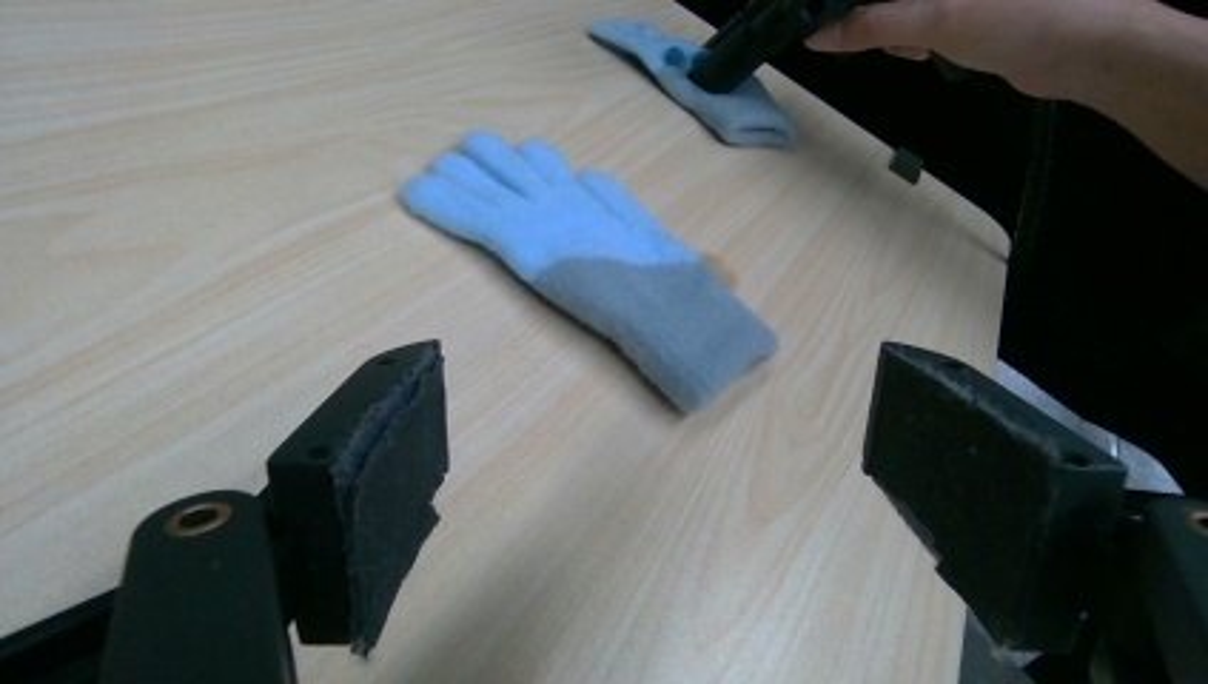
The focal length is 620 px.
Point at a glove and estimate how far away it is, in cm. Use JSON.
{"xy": [556, 220], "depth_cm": 21.4}
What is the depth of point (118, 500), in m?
0.12
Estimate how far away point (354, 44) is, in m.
0.26
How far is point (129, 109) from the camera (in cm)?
18.8
